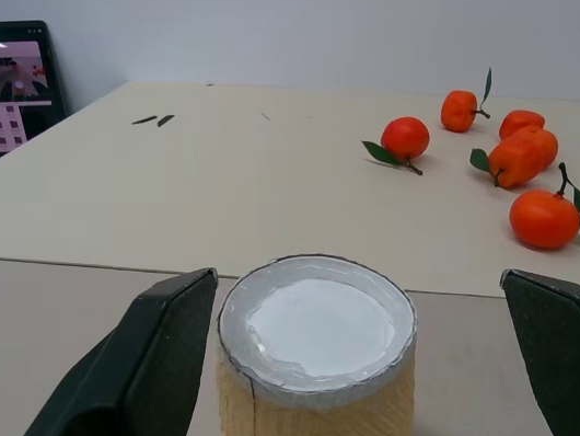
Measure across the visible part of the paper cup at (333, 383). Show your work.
Physical size ≈ 5.0 cm
Endpoints: (218, 380), (414, 386)
Size in pixels = √((414 - 218)² + (386 - 380)²) = 196 px
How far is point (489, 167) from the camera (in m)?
0.360
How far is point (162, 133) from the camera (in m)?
0.451
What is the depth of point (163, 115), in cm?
49.9
